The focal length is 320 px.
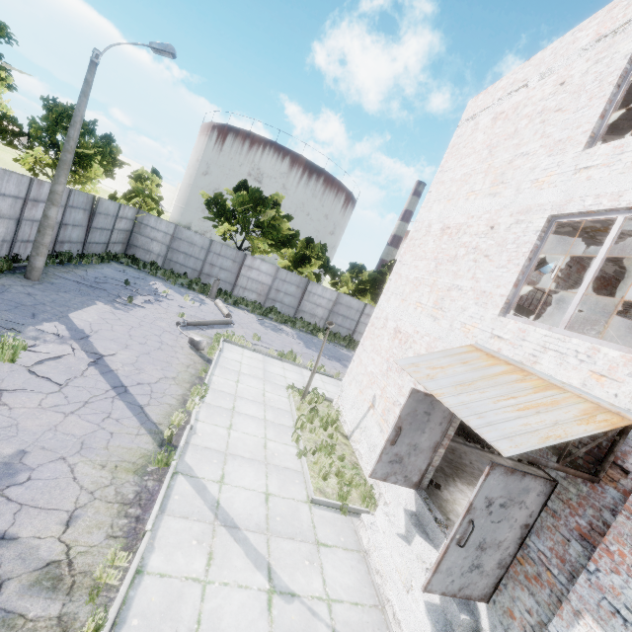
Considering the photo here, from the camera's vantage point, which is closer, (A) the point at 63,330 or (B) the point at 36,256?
(A) the point at 63,330

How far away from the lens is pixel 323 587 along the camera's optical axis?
17.4 ft

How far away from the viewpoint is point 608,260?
803cm

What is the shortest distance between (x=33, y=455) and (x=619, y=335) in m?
19.7

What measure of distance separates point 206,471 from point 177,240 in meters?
22.6

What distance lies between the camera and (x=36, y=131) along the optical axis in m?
19.9

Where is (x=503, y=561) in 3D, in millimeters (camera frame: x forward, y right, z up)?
(4652, 2755, -3613)

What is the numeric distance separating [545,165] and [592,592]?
745 cm

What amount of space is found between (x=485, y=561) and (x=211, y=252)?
25595mm

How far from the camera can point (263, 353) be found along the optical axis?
15.4 meters

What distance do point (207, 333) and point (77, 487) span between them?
10.2m

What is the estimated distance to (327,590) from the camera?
208 inches

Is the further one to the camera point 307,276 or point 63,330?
point 307,276

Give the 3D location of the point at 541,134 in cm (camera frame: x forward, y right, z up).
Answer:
(732, 523, 420)

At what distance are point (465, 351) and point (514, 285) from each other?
5.54ft

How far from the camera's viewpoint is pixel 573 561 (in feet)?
13.2

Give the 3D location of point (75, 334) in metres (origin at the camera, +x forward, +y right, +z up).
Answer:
(9.84, -7.49, -0.57)

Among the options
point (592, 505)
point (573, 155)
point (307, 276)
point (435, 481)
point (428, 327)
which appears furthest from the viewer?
point (307, 276)

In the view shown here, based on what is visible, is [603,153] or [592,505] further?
[603,153]

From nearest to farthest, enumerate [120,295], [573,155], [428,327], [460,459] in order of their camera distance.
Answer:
[573,155] < [428,327] < [460,459] < [120,295]

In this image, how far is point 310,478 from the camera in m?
7.89

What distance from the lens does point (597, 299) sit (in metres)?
13.9

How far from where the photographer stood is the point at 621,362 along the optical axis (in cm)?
430
